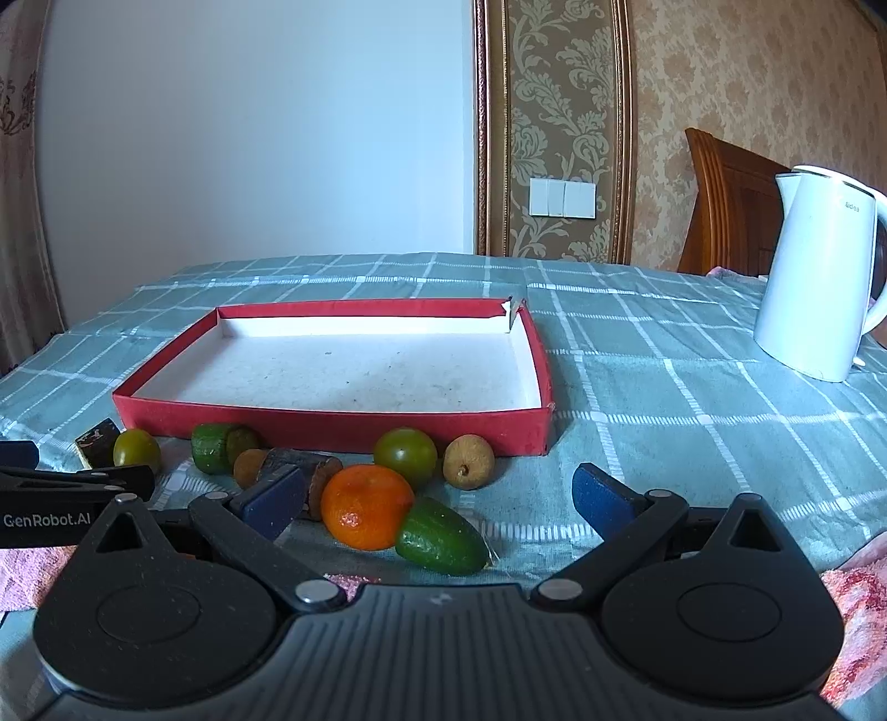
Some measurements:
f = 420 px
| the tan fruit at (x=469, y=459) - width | 2.7 centimetres. |
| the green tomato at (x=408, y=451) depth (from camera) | 20.7 centimetres. |
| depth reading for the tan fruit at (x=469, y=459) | 21.3 centimetres. |
